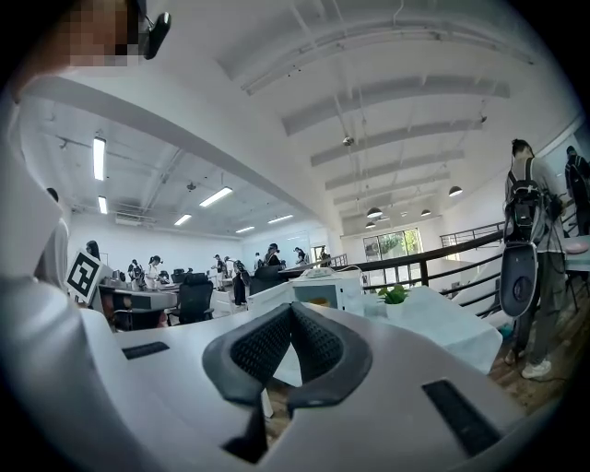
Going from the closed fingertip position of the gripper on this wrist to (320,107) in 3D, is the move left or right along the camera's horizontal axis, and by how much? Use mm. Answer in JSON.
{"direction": "right", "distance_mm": 510}

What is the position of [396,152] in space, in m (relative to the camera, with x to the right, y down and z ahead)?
(3.147, -2.474, 3.309)

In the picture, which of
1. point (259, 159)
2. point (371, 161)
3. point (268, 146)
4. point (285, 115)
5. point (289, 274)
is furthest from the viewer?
point (371, 161)

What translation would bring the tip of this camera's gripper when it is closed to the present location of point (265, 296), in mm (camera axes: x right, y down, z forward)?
(-131, 252, 531)

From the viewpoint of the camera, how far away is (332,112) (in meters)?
2.047

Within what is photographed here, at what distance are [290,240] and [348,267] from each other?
528.8 centimetres

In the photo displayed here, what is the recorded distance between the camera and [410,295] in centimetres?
79.1

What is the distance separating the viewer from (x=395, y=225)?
18.137 ft

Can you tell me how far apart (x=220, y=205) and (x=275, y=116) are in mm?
4142

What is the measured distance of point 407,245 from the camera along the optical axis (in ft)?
16.614

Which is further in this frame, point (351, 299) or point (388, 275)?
point (388, 275)

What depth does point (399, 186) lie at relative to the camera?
472.6cm

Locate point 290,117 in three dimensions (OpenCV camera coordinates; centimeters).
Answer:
(-4.9, -226.2, 224.8)

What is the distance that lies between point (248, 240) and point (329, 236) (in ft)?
12.950

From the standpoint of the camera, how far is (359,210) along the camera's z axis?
243.04 inches

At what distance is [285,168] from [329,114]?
1.370 meters

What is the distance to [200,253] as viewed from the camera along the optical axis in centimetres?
557.3

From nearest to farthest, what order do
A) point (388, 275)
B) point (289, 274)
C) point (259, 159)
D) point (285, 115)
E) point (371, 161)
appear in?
point (289, 274) → point (259, 159) → point (285, 115) → point (371, 161) → point (388, 275)

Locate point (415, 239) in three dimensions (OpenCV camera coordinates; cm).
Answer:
(537.3, 24.0, 499.4)

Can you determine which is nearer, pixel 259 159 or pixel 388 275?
pixel 259 159

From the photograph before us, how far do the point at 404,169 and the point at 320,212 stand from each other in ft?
11.216

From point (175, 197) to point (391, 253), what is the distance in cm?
851.5

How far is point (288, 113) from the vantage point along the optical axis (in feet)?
7.066

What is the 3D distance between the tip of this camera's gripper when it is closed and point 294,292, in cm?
86.1

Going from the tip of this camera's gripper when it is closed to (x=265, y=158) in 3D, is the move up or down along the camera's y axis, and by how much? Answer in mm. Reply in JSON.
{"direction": "up", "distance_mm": 1084}

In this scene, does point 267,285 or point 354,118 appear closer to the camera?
point 267,285

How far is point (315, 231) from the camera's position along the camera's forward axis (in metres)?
6.095
